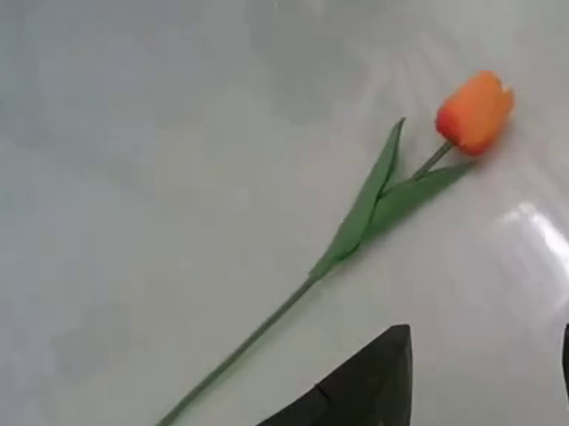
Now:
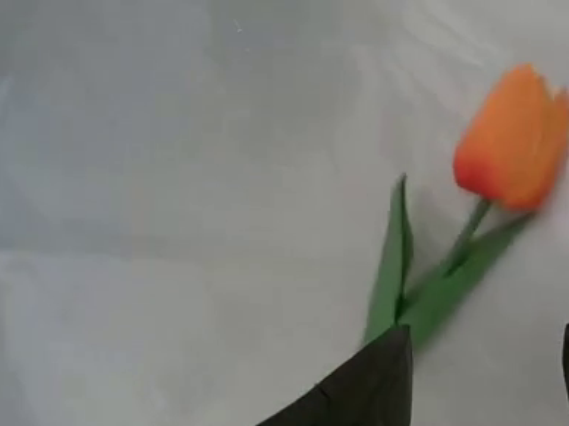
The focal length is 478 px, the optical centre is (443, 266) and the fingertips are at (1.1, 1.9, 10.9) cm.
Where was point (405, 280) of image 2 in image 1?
[385, 183]
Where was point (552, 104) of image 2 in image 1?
[502, 95]
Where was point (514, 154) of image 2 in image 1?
[474, 117]
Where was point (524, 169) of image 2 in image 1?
[478, 128]
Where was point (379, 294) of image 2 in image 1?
[367, 186]
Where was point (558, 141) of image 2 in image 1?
[501, 118]
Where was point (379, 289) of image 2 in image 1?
[368, 182]
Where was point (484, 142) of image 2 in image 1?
[458, 106]
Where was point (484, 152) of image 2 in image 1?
[457, 112]
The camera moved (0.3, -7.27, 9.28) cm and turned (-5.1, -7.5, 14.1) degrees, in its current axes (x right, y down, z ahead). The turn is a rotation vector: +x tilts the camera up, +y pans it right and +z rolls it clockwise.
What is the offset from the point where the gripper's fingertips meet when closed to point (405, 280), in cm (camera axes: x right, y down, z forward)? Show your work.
Same point in image 1: (385, 183)
Lens distortion: small
Corrected for the turn = (385, 183) rotated by (5.1, 7.5, -14.1) degrees = (423, 149)
Shift in y = 149 - 280 = -131 px
Pixels from centre = 149 - 266 = -117 px
Depth = (focal length * move down - pixels from centre * move ahead) / shift = (478 * (-7.27) - (-117) * 9.28) / (-131) = (-3475.06 - (-1085.76)) / (-131) = -2389.3 / (-131) = 18.2 cm
Right of the camera = (x - centre x) * depth / focal length = (405 - 443) * 18.2 / 478 = -1.4 cm
Down from the camera = (y - centre y) * depth / focal length = (280 - 266) * 18.2 / 478 = 0.5 cm
From the fingertips = (right, down, depth) - fingertips = (-1.4, 0.5, 18.2) - (1.1, 1.9, 10.9) = (-2.5, -1.4, 7.3) cm
Between the fingers? no
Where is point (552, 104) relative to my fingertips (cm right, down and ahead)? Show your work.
Same point in image 1: (502, 95)
Lens distortion: small
Corrected for the turn = (502, 95) rotated by (5.1, 7.5, -14.1) degrees = (518, 24)
Shift in y = 24 - 104 = -80 px
Pixels from centre = 24 - 266 = -242 px
Depth = (focal length * move down - pixels from centre * move ahead) / shift = (478 * (-7.27) - (-242) * 9.28) / (-80) = (-3475.06 - (-2245.76)) / (-80) = -1229.3 / (-80) = 15.4 cm
Right of the camera = (x - centre x) * depth / focal length = (552 - 443) * 15.4 / 478 = 3.5 cm
Down from the camera = (y - centre y) * depth / focal length = (104 - 266) * 15.4 / 478 = -5.2 cm
From the fingertips = (right, down, depth) - fingertips = (3.5, -5.2, 15.4) - (1.1, 1.9, 10.9) = (2.4, -7.1, 4.5) cm
Between the fingers? no
